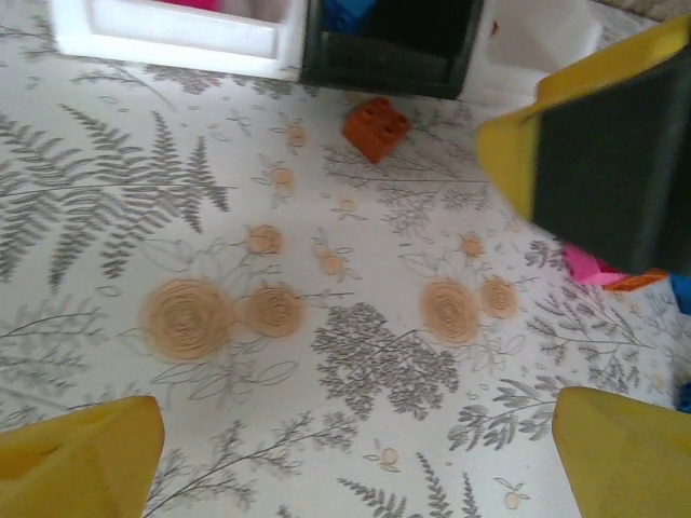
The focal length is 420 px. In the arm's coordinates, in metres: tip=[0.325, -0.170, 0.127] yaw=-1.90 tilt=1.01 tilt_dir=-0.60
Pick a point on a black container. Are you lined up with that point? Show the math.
Black container: pixel (411, 48)
Spot straight below the gripper: (258, 452)
Error right in the picture ≈ 0.066 m
Error up in the picture ≈ 0.237 m
Picture right, in the arm's axes = (cos(yaw), sin(yaw)) = (cos(-1.90), sin(-1.90)) = (-0.323, -0.946)
Picture up, in the arm's axes = (-sin(yaw), cos(yaw)) = (0.946, -0.323)
Move = error right * picture right + error up * picture up = 0.066 * (-0.323, -0.946) + 0.237 * (0.946, -0.323) = (0.203, -0.139) m
New position = tip + move = (0.325, -0.170) + (0.203, -0.139) = (0.528, -0.309) m
Length of the move = sqrt(0.203^2 + (-0.139)^2) = 0.246 m
Lined up (within 0.02 m)? 0.246 >= 0.02, so no
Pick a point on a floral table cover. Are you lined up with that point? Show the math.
Floral table cover: pixel (402, 364)
Spot straight below the gripper: (258, 452)
Error right in the picture ≈ 0.072 m
Error up in the picture ≈ 0.045 m
Picture right, in the arm's axes = (cos(yaw), sin(yaw)) = (cos(-1.90), sin(-1.90)) = (-0.323, -0.946)
Picture up, in the arm's axes = (-sin(yaw), cos(yaw)) = (0.946, -0.323)
Move = error right * picture right + error up * picture up = 0.072 * (-0.323, -0.946) + 0.045 * (0.946, -0.323) = (0.019, -0.083) m
New position = tip + move = (0.325, -0.170) + (0.019, -0.083) = (0.344, -0.253) m
Length of the move = sqrt(0.019^2 + (-0.083)^2) = 0.085 m
Lined up (within 0.02 m)? 0.085 >= 0.02, so no
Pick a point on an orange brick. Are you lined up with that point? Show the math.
Orange brick: pixel (375, 128)
Spot straight below the gripper: (258, 452)
Error right in the picture ≈ 0.049 m
Error up in the picture ≈ 0.184 m
Picture right, in the arm's axes = (cos(yaw), sin(yaw)) = (cos(-1.90), sin(-1.90)) = (-0.323, -0.946)
Picture up, in the arm's axes = (-sin(yaw), cos(yaw)) = (0.946, -0.323)
Move = error right * picture right + error up * picture up = 0.049 * (-0.323, -0.946) + 0.184 * (0.946, -0.323) = (0.158, -0.106) m
New position = tip + move = (0.325, -0.170) + (0.158, -0.106) = (0.483, -0.276) m
Length of the move = sqrt(0.158^2 + (-0.106)^2) = 0.190 m
Lined up (within 0.02 m)? 0.190 >= 0.02, so no
